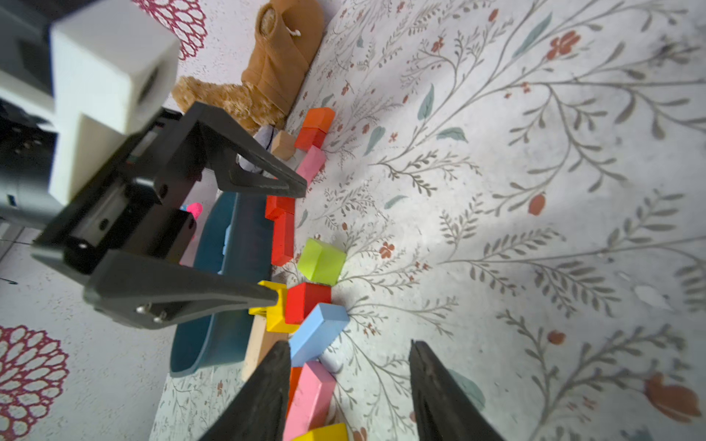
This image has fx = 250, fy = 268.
am i left of the red cube near (307, 294)
=> no
In the left-right direction, how far is the blue block near (324, 323) from the fingers? Measure in cm. Leave out the unit. Count right as positive.
=> -2
After a 19 cm push forward along its pointing axis, is the end effector still shy of the red cube near (307, 294)?
=> no
How far forward must the end effector still travel before its fingertips come level with the blue block near (324, 323)? Measure in cm. Leave out the unit.
=> 7
